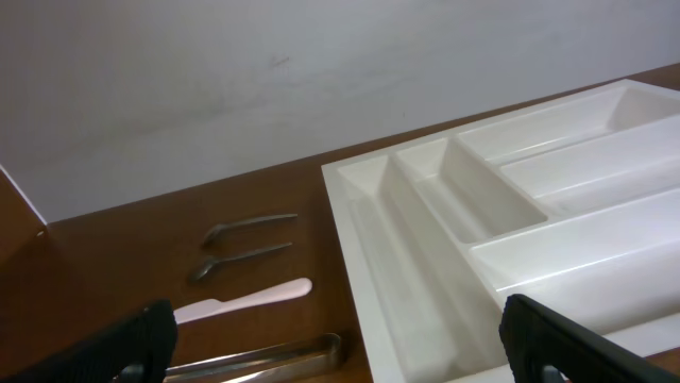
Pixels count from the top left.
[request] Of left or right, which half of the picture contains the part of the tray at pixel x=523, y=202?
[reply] Right
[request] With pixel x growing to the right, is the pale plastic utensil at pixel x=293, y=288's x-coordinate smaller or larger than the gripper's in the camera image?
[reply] Smaller
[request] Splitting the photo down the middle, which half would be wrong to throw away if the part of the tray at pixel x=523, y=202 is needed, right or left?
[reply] Right
